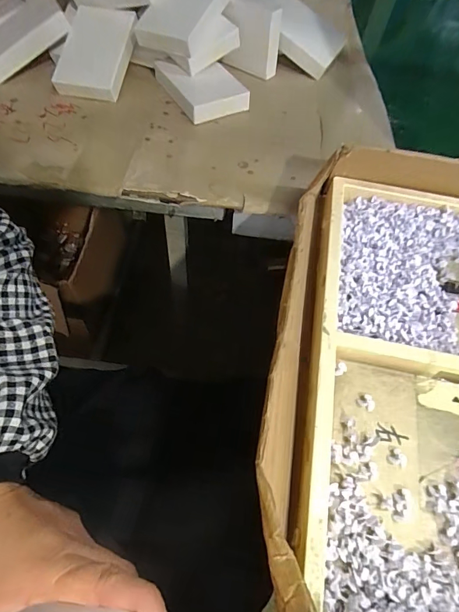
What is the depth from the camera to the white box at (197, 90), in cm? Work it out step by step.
Edges: (165, 90), (250, 92)
Real size parallel to the image plane: about 10.1 cm
Size in pixels = sqrt((250 - 165)^2 + (92 - 90)^2) = 85 px
Focal length: about 380 px
Depth = focal length * real size / size in pixels = 380 * 10.1 / 85 = 45.2 cm
